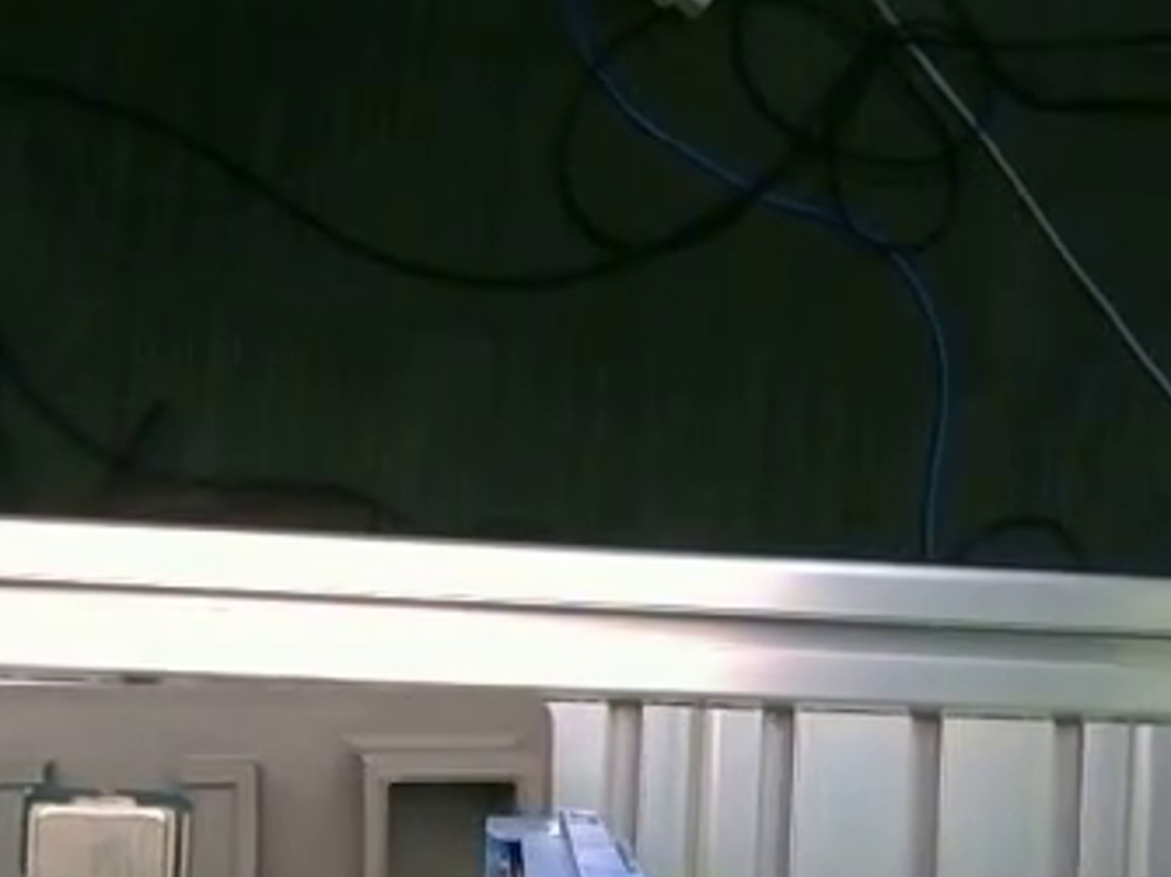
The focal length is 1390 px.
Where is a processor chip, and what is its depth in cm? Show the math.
Location: (103, 850)
Edges: (26, 868), (183, 876)
Apparent size = √((183 − 26)² + (876 − 868)²) = 157 px
Physical size ≈ 3.4 cm
Distance = focal length × physical size ÷ apparent size = 1390 × 3.4 ÷ 157 = 30.1 cm
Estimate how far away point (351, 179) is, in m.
1.12
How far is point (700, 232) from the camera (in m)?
1.15
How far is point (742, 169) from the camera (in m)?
1.15
